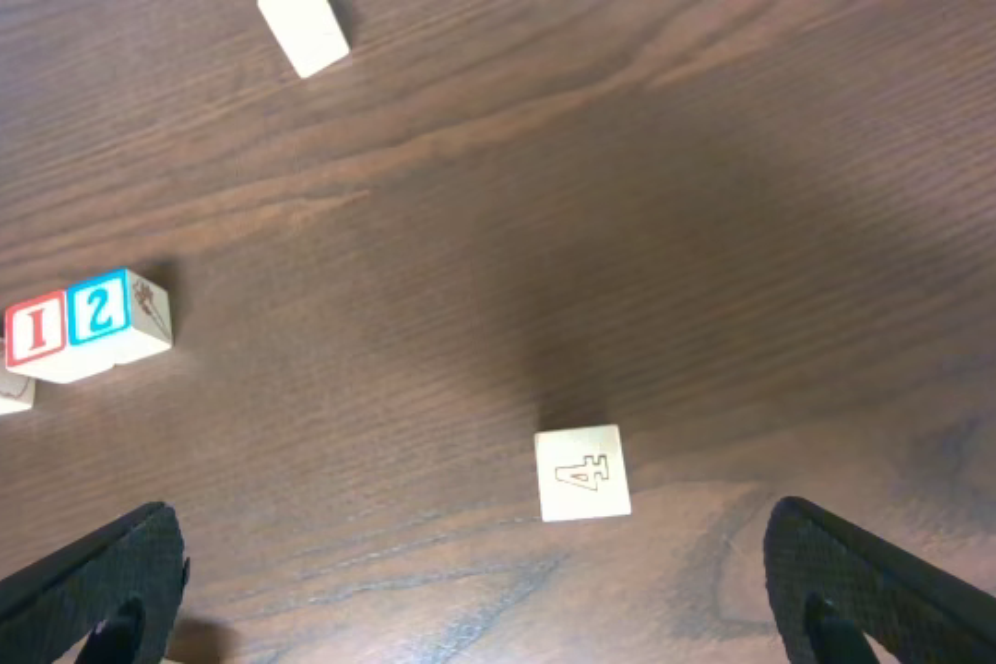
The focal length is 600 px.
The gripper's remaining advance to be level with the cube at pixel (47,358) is fifteen centimetres.
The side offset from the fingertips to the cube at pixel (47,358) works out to eighteen centimetres to the left.
